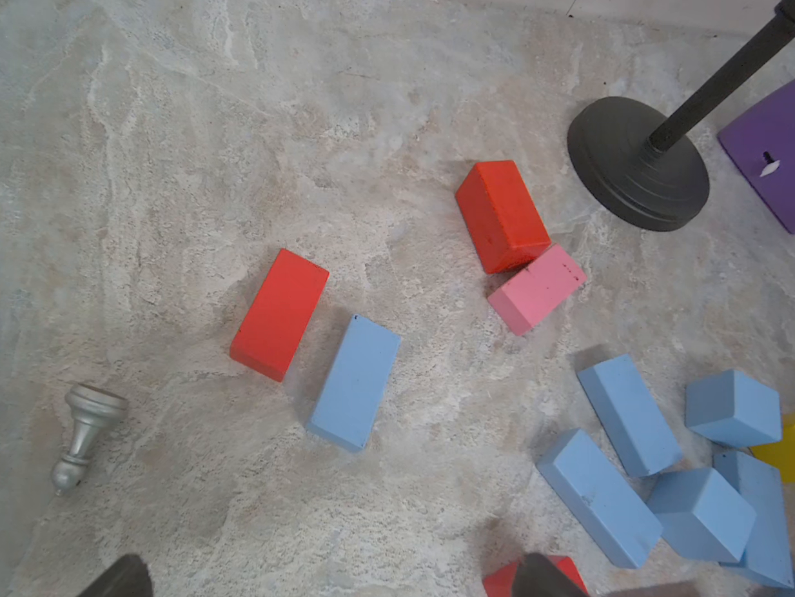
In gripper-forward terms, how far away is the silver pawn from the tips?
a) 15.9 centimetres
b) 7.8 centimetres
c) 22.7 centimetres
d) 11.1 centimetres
b
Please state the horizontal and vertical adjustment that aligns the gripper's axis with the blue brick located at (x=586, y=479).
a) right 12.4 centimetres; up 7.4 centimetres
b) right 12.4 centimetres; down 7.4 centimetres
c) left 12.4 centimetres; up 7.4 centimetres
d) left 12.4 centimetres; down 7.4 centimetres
b
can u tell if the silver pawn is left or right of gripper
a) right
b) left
b
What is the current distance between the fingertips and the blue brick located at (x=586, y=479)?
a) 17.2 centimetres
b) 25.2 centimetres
a
